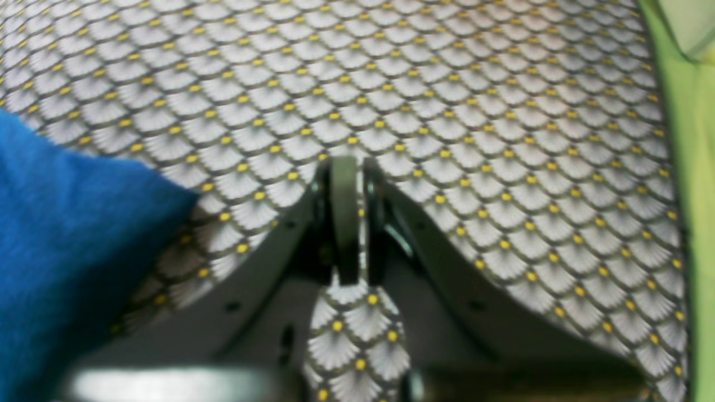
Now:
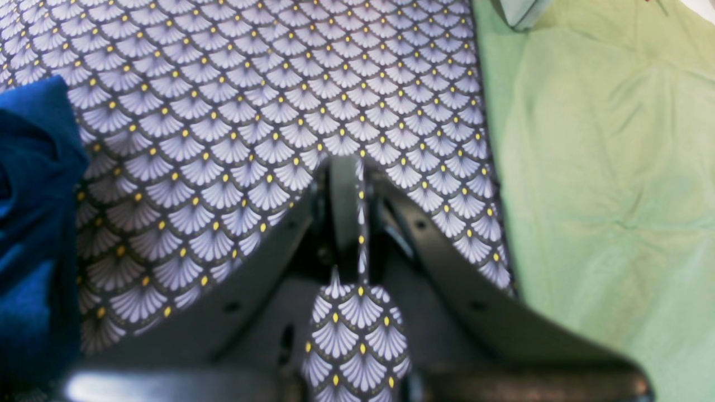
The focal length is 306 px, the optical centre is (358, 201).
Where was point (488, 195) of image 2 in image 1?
[675, 245]
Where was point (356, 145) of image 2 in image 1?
[527, 170]
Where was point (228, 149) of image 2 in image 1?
[396, 161]
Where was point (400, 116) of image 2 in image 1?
[573, 141]
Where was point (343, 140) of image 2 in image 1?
[513, 163]
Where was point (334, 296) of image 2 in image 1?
hidden
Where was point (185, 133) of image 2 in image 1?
[355, 139]
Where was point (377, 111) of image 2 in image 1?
[548, 134]
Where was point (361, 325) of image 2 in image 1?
hidden
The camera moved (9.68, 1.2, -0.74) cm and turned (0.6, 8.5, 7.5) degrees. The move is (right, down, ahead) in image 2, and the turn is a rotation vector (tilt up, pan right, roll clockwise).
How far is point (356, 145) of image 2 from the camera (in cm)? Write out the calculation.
Same point in image 1: (527, 170)
Lens distortion: small
Corrected for the turn = (527, 170) rotated by (-0.6, -8.5, -7.5) degrees = (467, 158)
Shift in x = 467 - 356 = 111 px
Pixels from centre = 467 - 358 = 109 px
Depth = (focal length * move right - pixels from centre * move ahead) / shift = (306 * 9.68 - 109 * (-0.74)) / 111 = (2962.08 - (-80.66)) / 111 = 3042.74 / 111 = 27.4 cm
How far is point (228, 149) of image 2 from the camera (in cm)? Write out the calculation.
Same point in image 1: (396, 161)
Lens distortion: small
Corrected for the turn = (396, 161) rotated by (-0.6, -8.5, -7.5) degrees = (345, 163)
Shift in x = 345 - 228 = 117 px
Pixels from centre = 345 - 358 = -13 px
Depth = (focal length * move right - pixels from centre * move ahead) / shift = (306 * 9.68 - (-13) * (-0.74)) / 117 = (2962.08 - 9.62) / 117 = 2952.46 / 117 = 25.2 cm
